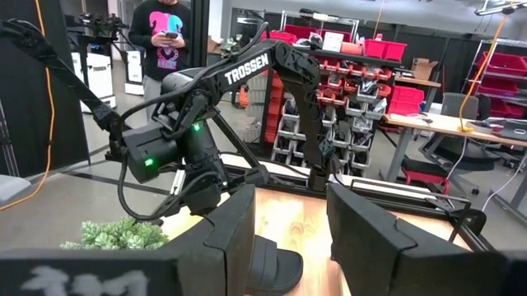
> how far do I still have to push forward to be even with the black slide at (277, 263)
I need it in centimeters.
25.6
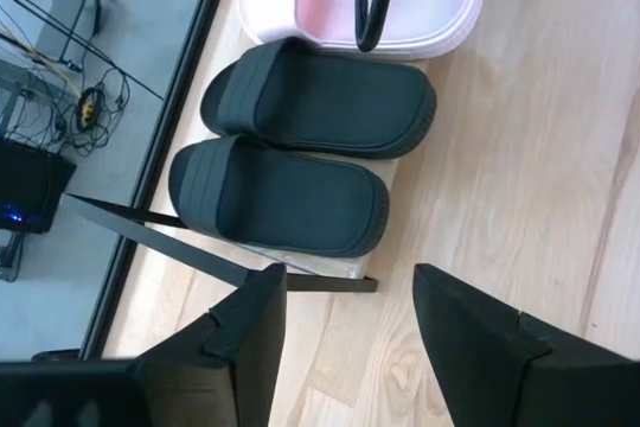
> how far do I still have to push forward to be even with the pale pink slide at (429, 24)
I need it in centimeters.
22.6
